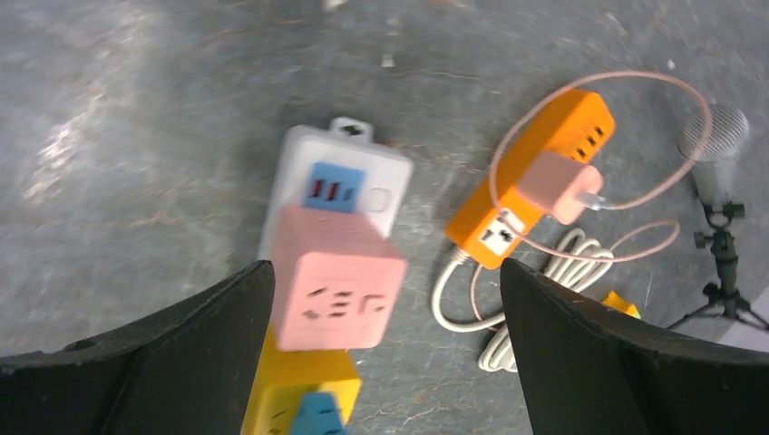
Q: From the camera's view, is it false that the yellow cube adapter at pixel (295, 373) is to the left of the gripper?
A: no
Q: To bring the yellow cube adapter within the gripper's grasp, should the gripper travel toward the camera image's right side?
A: no
